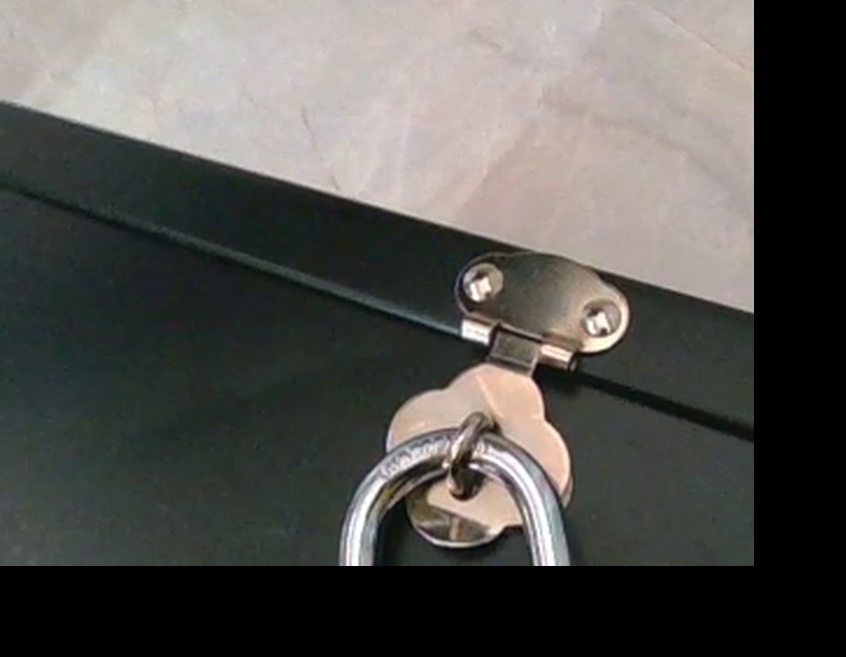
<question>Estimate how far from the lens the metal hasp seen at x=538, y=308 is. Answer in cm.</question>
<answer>11.9 cm</answer>
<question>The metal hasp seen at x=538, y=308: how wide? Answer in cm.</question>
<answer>2.1 cm</answer>
